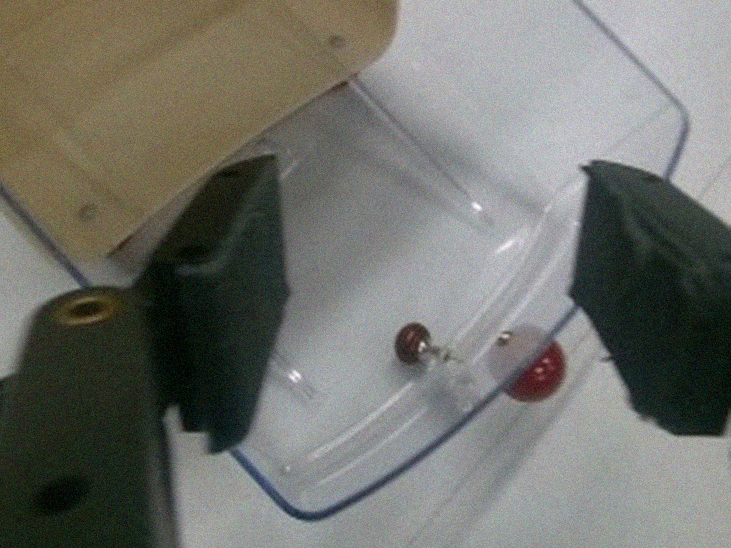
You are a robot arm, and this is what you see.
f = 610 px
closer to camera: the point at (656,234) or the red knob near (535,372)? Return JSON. {"estimate": "point at (656,234)"}
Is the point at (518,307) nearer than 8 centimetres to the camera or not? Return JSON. {"estimate": false}
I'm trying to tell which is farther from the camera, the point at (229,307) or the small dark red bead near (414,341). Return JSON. {"estimate": "small dark red bead near (414,341)"}
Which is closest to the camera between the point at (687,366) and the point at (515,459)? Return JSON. {"estimate": "point at (687,366)"}
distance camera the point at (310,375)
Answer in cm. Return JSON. {"estimate_cm": 16.9}
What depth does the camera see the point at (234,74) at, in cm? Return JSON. {"estimate_cm": 19.2}
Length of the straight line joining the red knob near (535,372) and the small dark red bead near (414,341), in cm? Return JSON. {"estimate_cm": 4.3}
